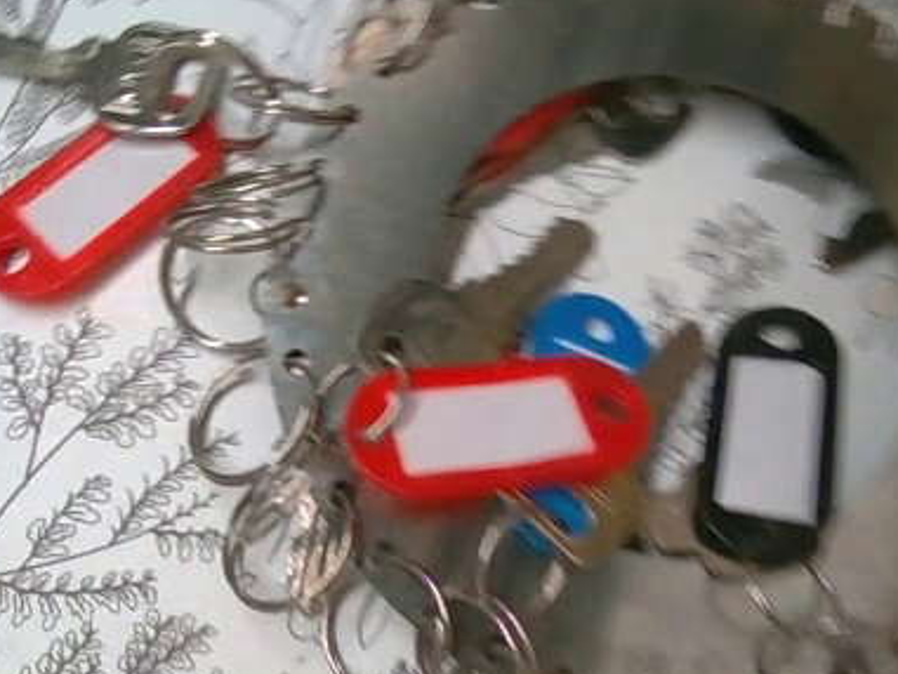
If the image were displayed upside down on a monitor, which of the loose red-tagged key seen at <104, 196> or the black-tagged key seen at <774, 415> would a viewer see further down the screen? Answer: the loose red-tagged key
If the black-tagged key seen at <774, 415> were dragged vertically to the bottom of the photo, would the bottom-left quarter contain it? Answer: no
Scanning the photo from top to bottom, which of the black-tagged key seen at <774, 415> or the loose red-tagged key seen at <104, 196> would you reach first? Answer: the loose red-tagged key
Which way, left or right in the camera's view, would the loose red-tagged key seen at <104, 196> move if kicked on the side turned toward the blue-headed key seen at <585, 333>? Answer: left
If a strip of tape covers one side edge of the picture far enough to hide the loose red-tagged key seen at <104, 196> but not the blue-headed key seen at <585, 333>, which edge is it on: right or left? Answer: left
